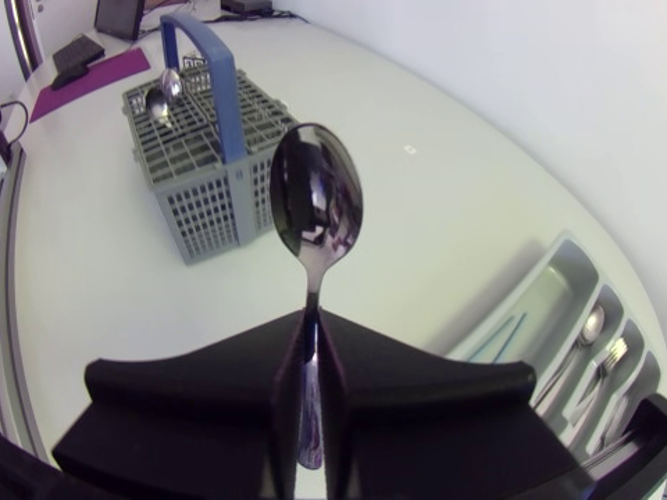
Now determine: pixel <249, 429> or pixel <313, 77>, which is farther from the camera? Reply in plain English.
Given pixel <249, 429> and pixel <313, 77>, the farther one from the lens is pixel <313, 77>.

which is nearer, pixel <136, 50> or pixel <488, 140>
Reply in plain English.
Looking at pixel <136, 50> and pixel <488, 140>, the camera sits closer to pixel <488, 140>.

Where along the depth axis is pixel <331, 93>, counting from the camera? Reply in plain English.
In this image, the depth of pixel <331, 93> is roughly 55.4 cm.

